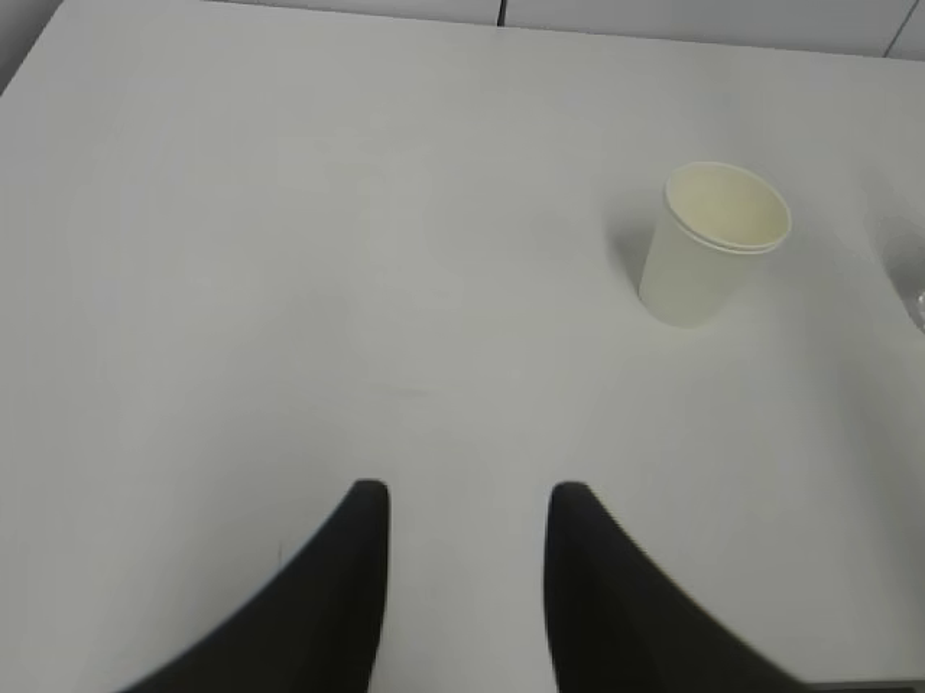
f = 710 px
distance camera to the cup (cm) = 45.0
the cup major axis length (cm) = 10.0
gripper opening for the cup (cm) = 6.5
